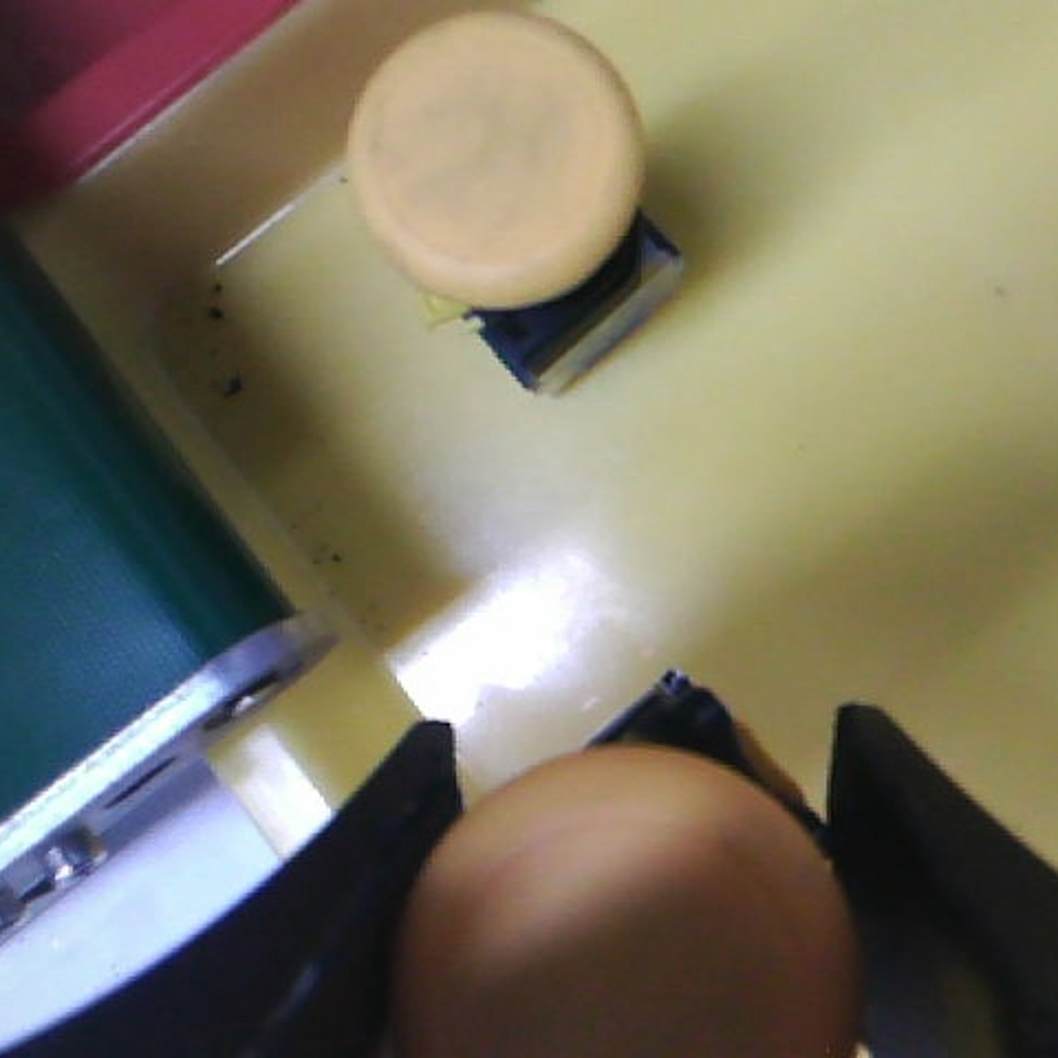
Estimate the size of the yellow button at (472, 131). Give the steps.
Real size ≈ 3.8 cm
Edge pixels: (393, 53), (601, 260)
Size in the image = √((601 − 393)² + (260 − 53)²) = 293 px
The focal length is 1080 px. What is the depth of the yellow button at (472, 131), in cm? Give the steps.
Depth = focal length × real size / size in the image = 1080 × 3.8 / 293 = 14.0 cm
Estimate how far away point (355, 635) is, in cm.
21.1
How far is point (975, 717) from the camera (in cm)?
20.5
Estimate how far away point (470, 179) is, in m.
0.140
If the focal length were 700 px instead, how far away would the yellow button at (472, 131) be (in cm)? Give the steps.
Depth = focal length × real size / size in the image = 700 × 3.8 / 293 = 9.1 cm
